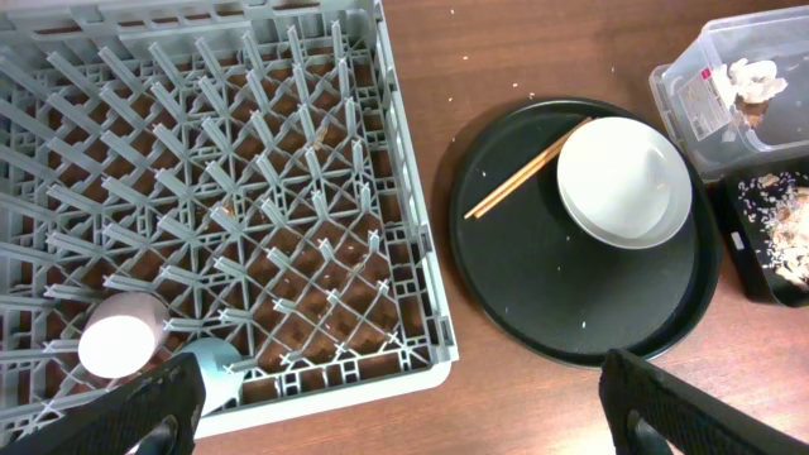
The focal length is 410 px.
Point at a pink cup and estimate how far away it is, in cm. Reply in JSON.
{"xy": [123, 341], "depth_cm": 36.9}
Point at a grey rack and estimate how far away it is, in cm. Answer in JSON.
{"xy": [417, 228], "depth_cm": 44.8}
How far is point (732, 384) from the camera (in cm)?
51.2
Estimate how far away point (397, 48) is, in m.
0.601
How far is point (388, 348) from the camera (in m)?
0.481
